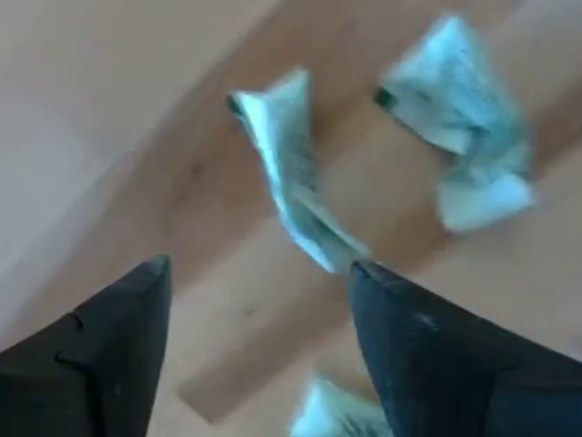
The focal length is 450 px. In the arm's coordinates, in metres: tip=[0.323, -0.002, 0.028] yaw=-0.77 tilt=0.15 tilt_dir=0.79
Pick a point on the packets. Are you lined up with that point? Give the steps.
Packets: pixel (300, 187)
Going straight down, the gripper lands at: (259, 248)
Offset right in the picture ≈ 0.010 m
Offset up in the picture ≈ 0.022 m
Picture right, in the arm's axes = (cos(yaw), sin(yaw)) = (cos(-0.77), sin(-0.77)) = (0.718, -0.696)
Picture up, in the arm's axes = (-sin(yaw), cos(yaw)) = (0.696, 0.718)
Move = offset right * picture right + offset up * picture up = 0.010 * (0.718, -0.696) + 0.022 * (0.696, 0.718) = (0.022, 0.009) m
New position = tip + move = (0.323, -0.002) + (0.022, 0.009) = (0.345, 0.007) m
Length of the move = sqrt(0.022^2 + 0.009^2) = 0.024 m
Lined up (within 0.02 m)? 0.024 >= 0.02, so no
